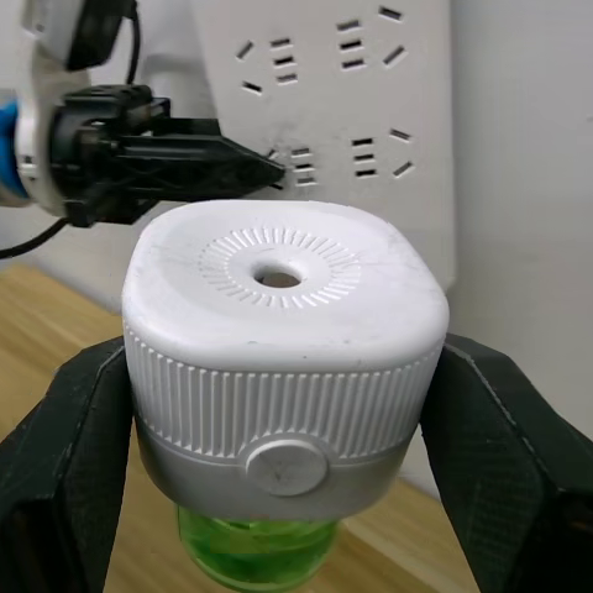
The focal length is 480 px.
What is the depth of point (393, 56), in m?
0.173
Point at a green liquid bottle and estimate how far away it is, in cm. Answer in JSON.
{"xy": [255, 549], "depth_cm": 9.8}
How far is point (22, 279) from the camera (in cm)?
62.9
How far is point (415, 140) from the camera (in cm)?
18.7
